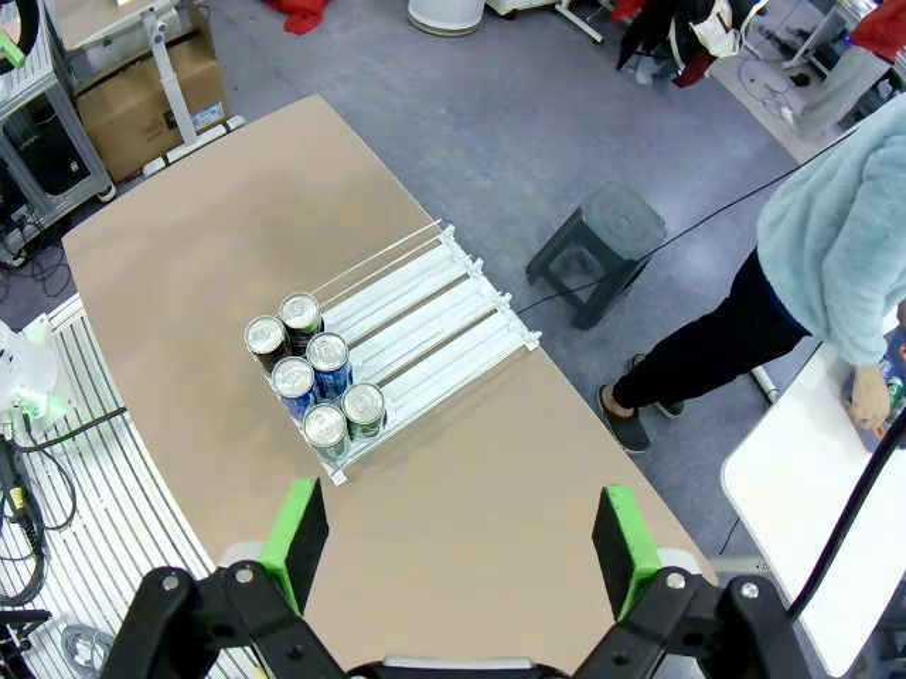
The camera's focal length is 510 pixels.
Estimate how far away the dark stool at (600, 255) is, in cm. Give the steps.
Actual size ~ 28.4 cm
Edges: (565, 223), (630, 282)
Size in pixels = sqrt((630 - 565)**2 + (282 - 223)**2) = 88 px
Depth = focal length * actual size / size in pixels = 510 * 28.4 / 88 = 164.6 cm
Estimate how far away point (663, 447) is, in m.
1.775
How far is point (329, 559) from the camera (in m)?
0.653
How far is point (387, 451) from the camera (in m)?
0.716
